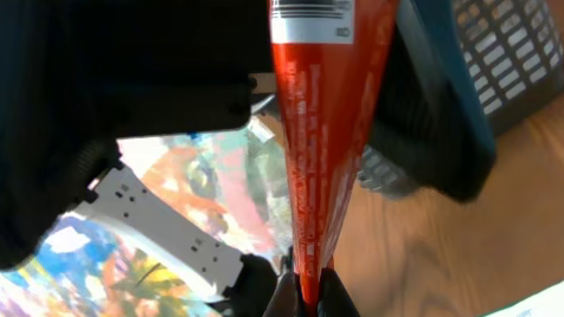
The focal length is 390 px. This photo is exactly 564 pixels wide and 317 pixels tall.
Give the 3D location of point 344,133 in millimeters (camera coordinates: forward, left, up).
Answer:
(71, -12, 5)

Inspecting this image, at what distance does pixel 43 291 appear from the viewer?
1.437 meters

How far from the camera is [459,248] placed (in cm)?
47.0

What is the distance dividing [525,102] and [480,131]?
1.788ft

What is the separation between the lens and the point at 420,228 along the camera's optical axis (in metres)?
0.545

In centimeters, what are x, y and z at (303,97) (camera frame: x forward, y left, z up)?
(6.9, -0.4, 1.1)

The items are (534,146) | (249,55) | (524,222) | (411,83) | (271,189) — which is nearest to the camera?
(411,83)

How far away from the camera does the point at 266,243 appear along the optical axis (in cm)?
121.4

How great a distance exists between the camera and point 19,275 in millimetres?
1406

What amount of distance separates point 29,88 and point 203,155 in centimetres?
103.8

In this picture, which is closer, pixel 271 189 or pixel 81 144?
pixel 81 144

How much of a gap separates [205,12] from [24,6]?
58 mm

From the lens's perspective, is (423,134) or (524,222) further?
(524,222)

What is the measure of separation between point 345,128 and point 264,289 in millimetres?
469

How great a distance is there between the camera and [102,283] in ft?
4.563

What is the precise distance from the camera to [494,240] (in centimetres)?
44.0

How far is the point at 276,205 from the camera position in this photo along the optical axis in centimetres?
114.4

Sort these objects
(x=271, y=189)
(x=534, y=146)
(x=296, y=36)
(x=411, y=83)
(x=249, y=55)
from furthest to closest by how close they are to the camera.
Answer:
1. (x=271, y=189)
2. (x=534, y=146)
3. (x=249, y=55)
4. (x=411, y=83)
5. (x=296, y=36)

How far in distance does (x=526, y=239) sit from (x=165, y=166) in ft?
3.089

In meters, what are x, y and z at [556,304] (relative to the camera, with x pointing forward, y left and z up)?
(0.334, -0.250, -0.133)

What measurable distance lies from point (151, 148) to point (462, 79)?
110.0cm

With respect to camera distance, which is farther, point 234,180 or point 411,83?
point 234,180

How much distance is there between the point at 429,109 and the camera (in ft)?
0.295
